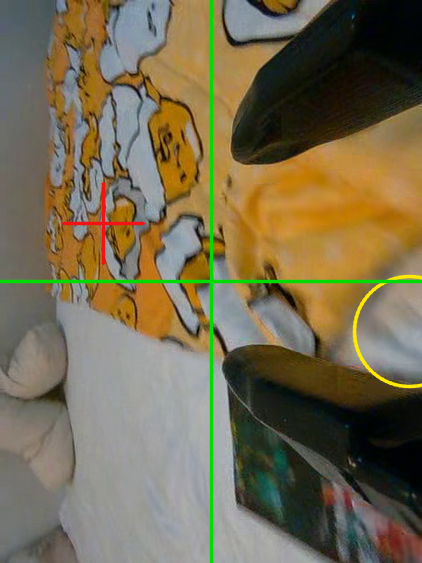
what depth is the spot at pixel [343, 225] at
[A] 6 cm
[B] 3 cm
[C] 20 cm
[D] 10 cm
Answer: C
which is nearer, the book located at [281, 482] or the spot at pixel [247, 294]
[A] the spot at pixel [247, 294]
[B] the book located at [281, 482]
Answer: A
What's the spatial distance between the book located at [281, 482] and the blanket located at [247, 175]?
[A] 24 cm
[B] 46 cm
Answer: A
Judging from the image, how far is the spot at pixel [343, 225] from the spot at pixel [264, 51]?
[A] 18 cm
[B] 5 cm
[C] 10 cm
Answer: A
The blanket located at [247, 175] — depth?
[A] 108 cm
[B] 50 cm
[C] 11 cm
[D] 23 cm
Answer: D
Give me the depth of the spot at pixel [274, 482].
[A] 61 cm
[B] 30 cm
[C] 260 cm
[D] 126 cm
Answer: B
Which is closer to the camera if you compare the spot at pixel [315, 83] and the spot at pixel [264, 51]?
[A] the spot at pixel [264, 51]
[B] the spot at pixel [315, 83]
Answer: B
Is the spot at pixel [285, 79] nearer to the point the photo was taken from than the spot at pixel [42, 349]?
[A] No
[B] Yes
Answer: B
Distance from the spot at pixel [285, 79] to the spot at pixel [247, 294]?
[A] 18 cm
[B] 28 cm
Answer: A
